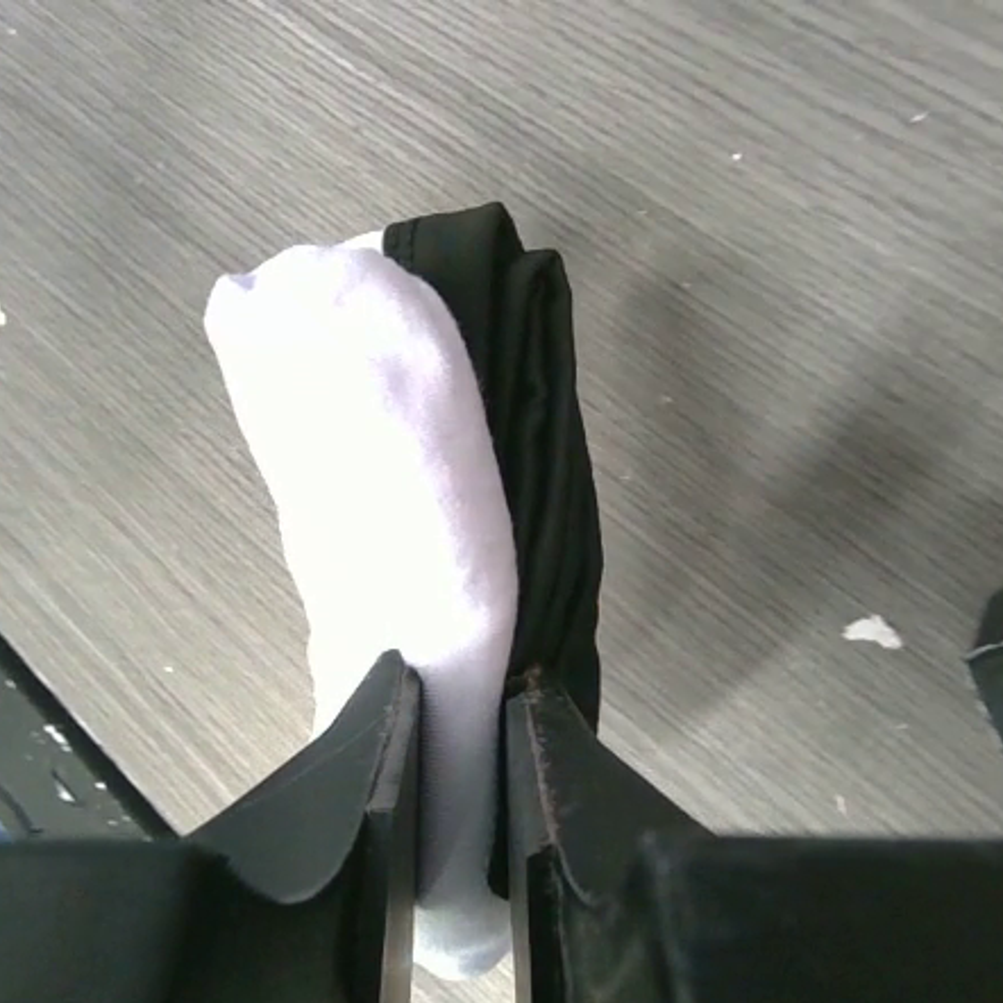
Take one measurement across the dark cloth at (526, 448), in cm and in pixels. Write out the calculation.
Actual size: about 8.0 cm
Opposite edges: (460, 212), (598, 701)
Size in the image = sqrt((598 - 460)^2 + (701 - 212)^2) = 508 px
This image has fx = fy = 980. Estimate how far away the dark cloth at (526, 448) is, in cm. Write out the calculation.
Distance = focal length * actual size / size in the image = 980 * 8.0 / 508 = 15.4 cm
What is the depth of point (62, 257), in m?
0.29
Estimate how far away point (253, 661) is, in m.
0.28
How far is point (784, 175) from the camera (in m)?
0.19
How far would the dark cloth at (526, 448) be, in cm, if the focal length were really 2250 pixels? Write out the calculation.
Distance = focal length * actual size / size in the image = 2250 * 8.0 / 508 = 35.4 cm
